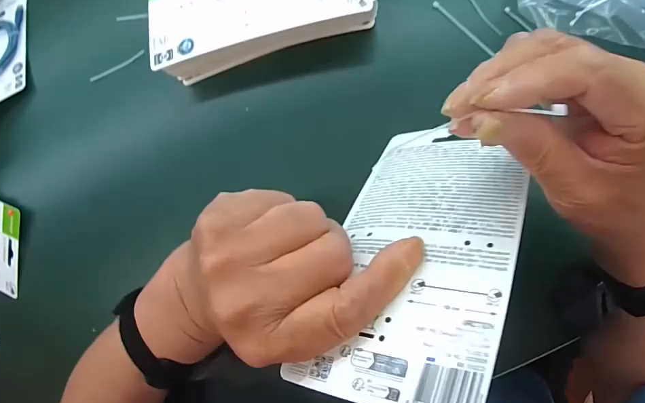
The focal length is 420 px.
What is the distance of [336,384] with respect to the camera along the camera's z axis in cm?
17.0

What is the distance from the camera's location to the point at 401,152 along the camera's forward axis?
26.1 centimetres

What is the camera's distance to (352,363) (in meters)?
0.171

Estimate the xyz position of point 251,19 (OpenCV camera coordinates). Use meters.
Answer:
(-0.059, -0.139, 0.298)

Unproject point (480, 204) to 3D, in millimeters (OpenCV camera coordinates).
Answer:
(78, 1, 196)

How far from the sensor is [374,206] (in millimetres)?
231

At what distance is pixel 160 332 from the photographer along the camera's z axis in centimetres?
23.7

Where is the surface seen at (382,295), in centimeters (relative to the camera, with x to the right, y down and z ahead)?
(2.5, 4.0, 17.4)

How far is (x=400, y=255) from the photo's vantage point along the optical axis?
180mm

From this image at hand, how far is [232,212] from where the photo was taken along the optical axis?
0.192 m

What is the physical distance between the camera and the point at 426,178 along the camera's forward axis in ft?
0.743

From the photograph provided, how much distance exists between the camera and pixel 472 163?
22.1 centimetres
